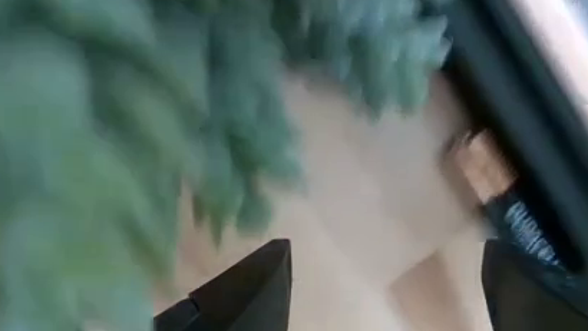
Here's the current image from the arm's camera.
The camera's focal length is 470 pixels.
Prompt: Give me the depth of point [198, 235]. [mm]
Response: Close to 138 millimeters.

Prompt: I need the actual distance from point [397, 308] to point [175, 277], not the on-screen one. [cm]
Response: Estimated: 6.7 centimeters.

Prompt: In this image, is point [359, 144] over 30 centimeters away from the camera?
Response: No.

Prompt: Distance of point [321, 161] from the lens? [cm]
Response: Somewhere near 13.8 centimeters.

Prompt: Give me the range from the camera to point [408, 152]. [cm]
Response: It's 13.8 centimeters away.

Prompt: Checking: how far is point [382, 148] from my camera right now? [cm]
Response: About 13.8 centimeters.

